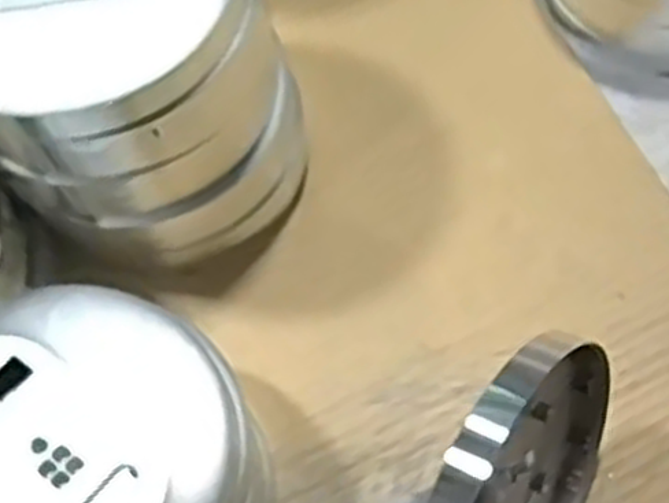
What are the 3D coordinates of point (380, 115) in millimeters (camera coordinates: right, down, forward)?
(26, -69, 526)

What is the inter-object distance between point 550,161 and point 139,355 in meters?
0.23

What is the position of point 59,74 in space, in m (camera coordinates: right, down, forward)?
(-0.098, -0.062, 0.394)

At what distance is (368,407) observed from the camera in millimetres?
460

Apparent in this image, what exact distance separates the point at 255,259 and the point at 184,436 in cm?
13.9

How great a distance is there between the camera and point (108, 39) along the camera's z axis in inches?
15.55

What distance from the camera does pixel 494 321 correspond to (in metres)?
0.47

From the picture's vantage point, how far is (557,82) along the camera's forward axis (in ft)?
1.73

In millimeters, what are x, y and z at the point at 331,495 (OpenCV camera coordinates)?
(-2, 111, 443)

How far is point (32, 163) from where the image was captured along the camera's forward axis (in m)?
0.43

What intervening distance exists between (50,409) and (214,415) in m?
0.06

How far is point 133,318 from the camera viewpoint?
1.334 ft

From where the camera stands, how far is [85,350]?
398 mm

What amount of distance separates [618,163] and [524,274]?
83mm

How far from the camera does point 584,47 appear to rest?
0.53 metres

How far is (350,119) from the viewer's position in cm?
52.6
